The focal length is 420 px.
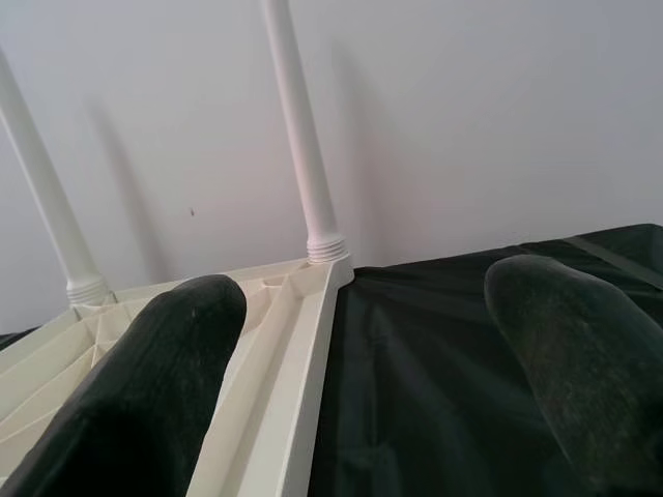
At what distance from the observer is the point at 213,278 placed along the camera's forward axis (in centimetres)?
9.9

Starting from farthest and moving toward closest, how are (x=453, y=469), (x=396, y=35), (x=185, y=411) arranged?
(x=396, y=35) > (x=453, y=469) > (x=185, y=411)

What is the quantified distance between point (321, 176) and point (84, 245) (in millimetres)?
324

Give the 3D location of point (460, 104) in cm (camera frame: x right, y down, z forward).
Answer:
(15.8, -16.5, 50.4)

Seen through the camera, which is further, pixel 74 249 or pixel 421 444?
pixel 74 249

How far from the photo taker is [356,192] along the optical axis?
546 mm

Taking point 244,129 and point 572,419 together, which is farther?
point 244,129

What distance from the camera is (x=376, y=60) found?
507mm

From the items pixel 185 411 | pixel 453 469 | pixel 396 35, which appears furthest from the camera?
pixel 396 35

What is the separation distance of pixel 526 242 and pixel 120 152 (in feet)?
1.86

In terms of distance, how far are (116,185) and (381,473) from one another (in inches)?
22.25

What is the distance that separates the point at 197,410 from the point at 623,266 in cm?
46.2

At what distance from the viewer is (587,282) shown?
7.6 cm

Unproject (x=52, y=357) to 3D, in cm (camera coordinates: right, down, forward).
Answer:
(-28.9, 12.2, 43.7)

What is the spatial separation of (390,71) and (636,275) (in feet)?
1.12

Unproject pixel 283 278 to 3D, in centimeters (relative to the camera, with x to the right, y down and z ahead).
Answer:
(-5.5, 4.4, 50.4)

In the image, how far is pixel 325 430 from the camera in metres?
0.28

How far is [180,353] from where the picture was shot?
0.07 metres

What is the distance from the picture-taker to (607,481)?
63mm

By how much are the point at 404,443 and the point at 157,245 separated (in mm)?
502

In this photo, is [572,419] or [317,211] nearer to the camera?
[572,419]

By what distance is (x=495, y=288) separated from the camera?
9.5 centimetres

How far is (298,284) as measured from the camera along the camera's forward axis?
0.50 m
